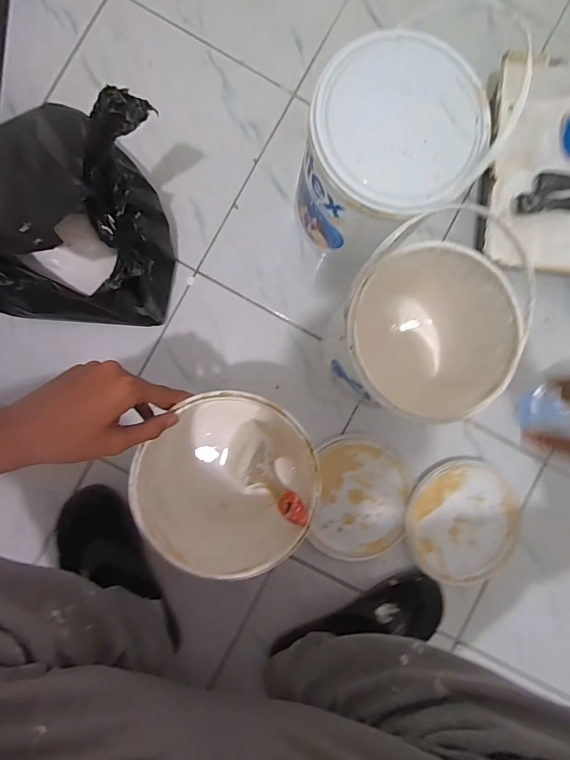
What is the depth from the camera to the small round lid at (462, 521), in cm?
58.6
